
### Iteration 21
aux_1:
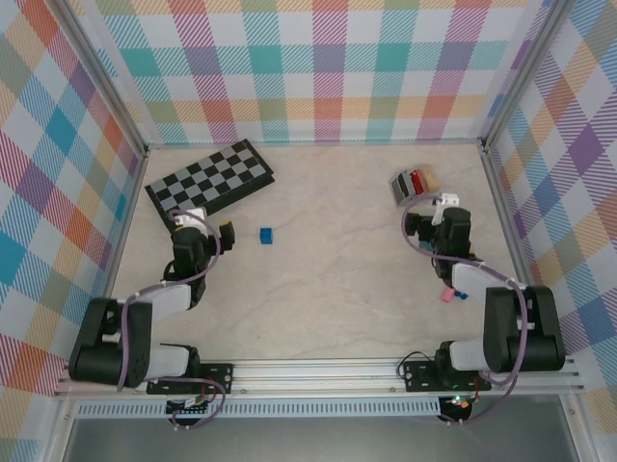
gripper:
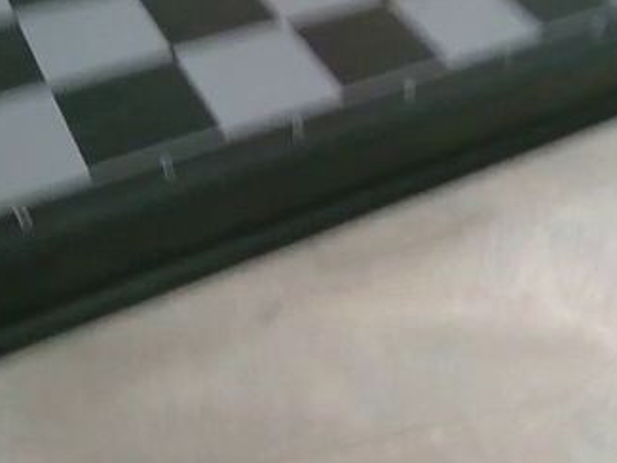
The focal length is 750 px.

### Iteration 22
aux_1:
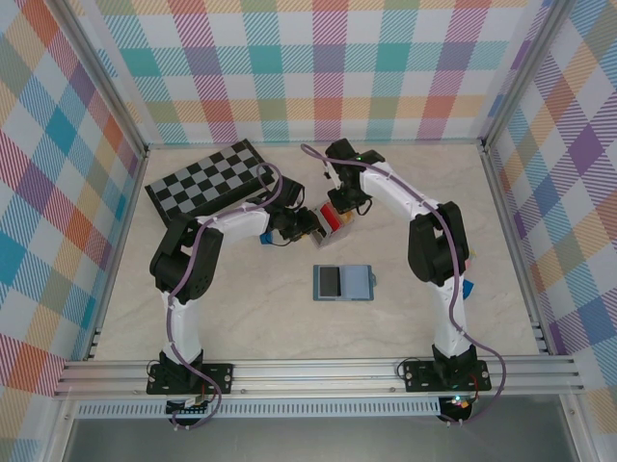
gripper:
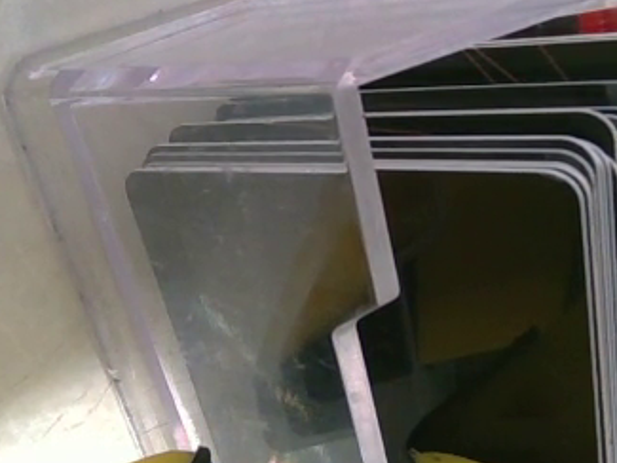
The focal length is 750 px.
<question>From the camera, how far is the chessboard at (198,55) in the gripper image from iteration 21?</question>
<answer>23.4 cm, roughly.</answer>
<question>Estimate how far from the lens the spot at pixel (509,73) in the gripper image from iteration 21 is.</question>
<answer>Approximately 24.1 cm.</answer>
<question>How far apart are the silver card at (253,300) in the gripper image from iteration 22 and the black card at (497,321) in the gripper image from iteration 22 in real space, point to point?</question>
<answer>roughly 2.7 cm</answer>
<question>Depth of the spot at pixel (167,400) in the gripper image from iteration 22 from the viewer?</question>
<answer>It's about 11.1 cm away.</answer>
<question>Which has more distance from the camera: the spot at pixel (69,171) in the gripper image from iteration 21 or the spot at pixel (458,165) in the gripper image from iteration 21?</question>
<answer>The spot at pixel (458,165) in the gripper image from iteration 21 is more distant.</answer>
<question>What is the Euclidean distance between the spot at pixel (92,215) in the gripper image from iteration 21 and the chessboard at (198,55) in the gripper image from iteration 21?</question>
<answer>About 7.0 cm apart.</answer>
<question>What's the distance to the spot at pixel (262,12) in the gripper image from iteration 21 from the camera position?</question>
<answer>Estimated at 25.2 cm.</answer>
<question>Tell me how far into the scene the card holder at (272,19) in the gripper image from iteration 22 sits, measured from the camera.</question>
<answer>Close to 10.2 cm.</answer>
